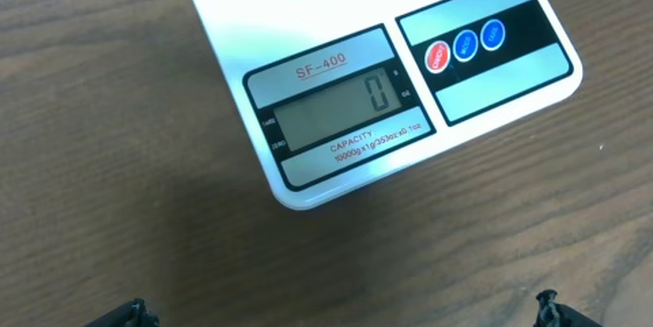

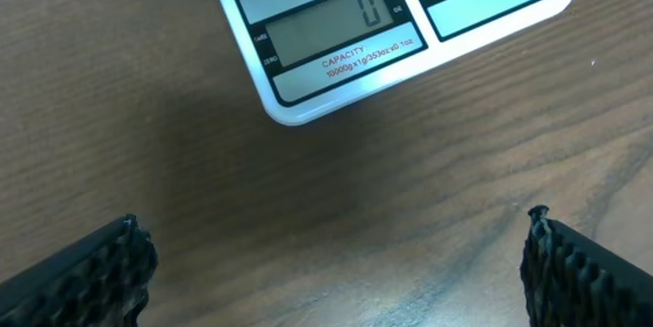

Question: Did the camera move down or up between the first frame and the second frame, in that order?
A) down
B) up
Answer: A)

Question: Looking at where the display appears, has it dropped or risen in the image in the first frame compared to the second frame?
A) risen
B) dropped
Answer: B)

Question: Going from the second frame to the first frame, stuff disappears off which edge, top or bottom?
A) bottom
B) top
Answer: A)

